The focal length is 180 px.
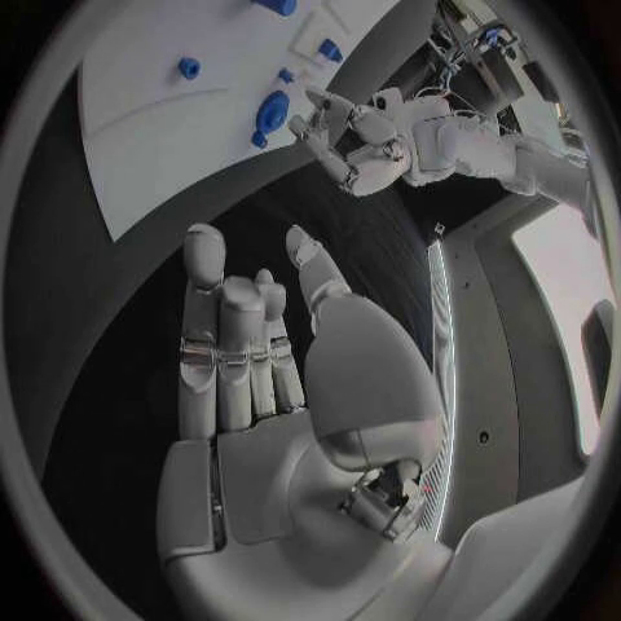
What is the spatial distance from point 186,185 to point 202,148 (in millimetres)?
48

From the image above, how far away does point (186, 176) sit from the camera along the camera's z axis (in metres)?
0.171

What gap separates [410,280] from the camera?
170.4 centimetres

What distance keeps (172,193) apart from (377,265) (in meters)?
1.435

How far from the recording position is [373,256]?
137.3 cm

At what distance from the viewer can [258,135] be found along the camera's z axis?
0.706 feet

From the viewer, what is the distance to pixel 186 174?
16.8cm

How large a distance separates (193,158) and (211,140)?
29 mm

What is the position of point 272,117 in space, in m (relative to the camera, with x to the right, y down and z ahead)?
(-0.049, -0.230, 0.196)

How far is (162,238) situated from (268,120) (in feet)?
0.731

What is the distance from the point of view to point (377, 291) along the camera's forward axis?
1.268m

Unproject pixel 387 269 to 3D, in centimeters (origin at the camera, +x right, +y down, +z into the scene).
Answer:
(73.5, -28.8, 144.9)

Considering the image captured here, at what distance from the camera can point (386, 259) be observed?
4.864 ft

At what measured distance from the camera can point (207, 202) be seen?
0.892 feet

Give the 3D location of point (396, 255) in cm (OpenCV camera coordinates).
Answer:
(94.5, -45.2, 163.7)

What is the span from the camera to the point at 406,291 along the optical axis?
156.9cm
